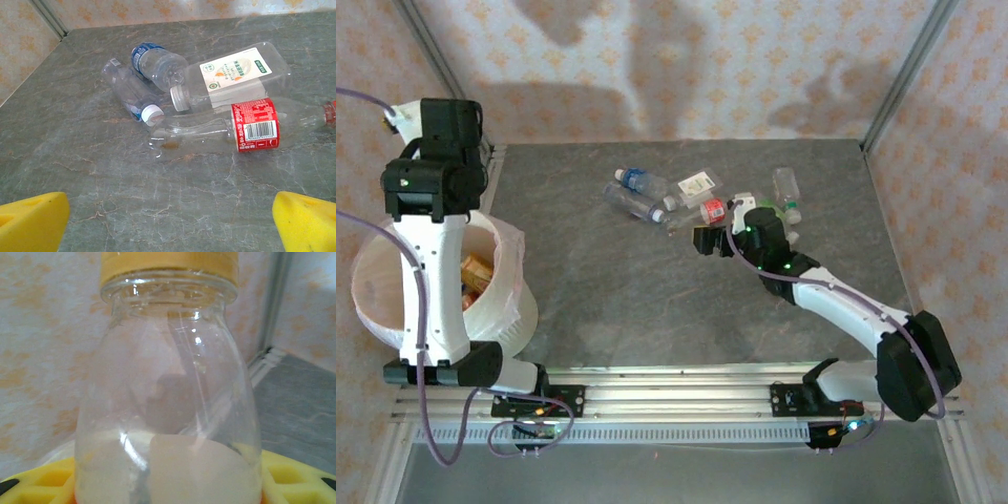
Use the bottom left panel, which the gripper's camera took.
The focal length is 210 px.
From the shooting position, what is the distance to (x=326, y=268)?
1.400 ft

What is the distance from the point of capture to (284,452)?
1.539 feet

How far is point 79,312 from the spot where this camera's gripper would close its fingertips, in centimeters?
20.5

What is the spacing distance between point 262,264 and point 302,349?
29.1cm

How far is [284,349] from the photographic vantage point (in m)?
0.638

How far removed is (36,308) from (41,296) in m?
0.013

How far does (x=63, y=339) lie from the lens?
0.238 metres

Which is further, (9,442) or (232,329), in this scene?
(232,329)

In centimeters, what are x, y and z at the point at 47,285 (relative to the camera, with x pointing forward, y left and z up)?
(20.0, 11.5, 9.1)

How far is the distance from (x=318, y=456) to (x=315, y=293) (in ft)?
1.211

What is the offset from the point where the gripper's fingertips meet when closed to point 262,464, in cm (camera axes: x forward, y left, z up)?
(-2.9, -2.9, 0.8)

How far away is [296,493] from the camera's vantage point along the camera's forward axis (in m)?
0.054

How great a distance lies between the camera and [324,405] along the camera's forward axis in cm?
50.8

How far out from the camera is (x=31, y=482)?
0.060 meters

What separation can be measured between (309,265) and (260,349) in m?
0.279

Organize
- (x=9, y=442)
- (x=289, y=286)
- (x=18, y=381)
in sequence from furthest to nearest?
1. (x=289, y=286)
2. (x=9, y=442)
3. (x=18, y=381)

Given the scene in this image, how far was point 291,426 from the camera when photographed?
0.498 m

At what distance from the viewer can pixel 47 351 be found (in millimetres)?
232

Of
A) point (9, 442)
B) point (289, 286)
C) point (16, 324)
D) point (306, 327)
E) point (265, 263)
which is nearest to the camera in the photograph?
point (16, 324)

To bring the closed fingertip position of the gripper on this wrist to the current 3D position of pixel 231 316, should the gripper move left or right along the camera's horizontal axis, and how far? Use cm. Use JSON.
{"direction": "right", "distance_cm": 15.1}

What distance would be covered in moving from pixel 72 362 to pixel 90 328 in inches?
1.90

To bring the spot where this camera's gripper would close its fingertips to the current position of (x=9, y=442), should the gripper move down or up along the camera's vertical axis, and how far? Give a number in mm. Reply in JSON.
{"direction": "down", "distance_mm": 47}

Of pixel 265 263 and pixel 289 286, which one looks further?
pixel 289 286

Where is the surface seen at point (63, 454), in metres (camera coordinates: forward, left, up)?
(0.261, 0.129, -0.097)

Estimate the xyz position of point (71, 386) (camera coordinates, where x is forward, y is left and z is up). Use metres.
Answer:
(0.278, 0.127, -0.010)

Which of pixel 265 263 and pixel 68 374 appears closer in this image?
pixel 68 374

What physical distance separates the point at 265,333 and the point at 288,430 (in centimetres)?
29.3
